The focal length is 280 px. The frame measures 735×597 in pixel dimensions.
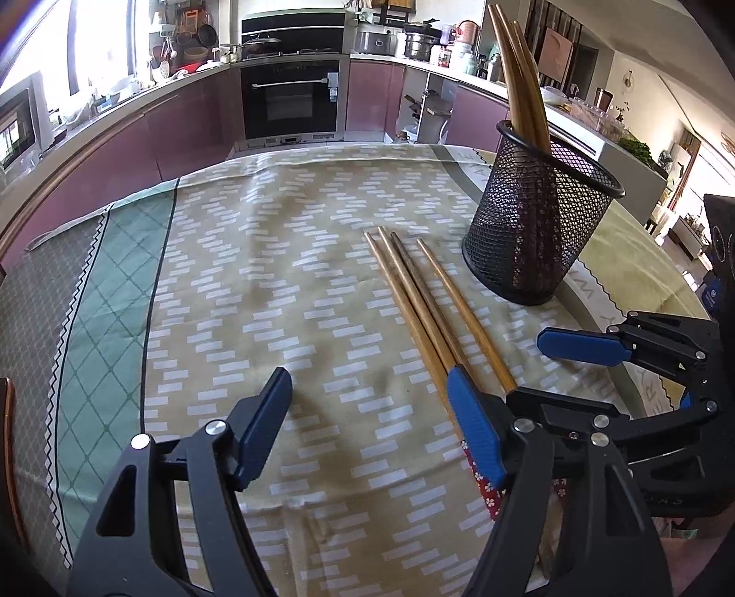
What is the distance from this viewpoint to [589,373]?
138 mm

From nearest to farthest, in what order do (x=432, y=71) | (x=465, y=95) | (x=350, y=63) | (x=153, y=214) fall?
(x=153, y=214) < (x=465, y=95) < (x=432, y=71) < (x=350, y=63)

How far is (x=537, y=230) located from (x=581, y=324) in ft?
0.29

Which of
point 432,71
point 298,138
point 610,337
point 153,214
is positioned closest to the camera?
point 610,337

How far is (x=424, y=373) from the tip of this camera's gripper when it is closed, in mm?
28

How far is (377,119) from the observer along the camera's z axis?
2.06 meters

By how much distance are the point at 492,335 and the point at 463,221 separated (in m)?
0.11

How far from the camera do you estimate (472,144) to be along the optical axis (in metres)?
1.04

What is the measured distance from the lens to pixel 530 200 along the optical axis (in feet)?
0.42

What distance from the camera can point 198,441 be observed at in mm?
64

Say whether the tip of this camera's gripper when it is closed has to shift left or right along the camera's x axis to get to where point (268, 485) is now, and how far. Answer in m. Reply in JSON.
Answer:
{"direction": "left", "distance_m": 0.042}

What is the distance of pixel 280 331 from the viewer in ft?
0.47

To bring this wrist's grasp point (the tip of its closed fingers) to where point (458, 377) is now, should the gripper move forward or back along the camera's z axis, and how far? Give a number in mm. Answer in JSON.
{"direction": "back", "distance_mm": 23}

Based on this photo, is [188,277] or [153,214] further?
[153,214]

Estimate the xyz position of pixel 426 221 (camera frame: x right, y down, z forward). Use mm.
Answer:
(46, -61, 218)

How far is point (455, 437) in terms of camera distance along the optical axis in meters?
0.12

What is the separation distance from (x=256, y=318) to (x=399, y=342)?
7.9 cm

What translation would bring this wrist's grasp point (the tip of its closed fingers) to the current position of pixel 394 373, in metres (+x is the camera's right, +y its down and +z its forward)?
(0.012, 0.003, 0.004)

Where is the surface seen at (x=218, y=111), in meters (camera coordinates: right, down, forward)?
(-1.049, -1.287, 1.444)

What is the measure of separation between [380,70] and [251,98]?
1.03 metres

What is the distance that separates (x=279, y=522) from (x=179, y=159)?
135.3 cm

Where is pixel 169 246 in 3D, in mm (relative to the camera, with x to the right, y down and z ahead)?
(-152, -38, 174)

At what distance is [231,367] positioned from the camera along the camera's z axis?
0.414 feet

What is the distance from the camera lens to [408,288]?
166 mm

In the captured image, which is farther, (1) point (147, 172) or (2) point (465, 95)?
(2) point (465, 95)

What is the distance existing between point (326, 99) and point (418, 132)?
2.828 feet

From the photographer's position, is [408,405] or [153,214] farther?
[153,214]
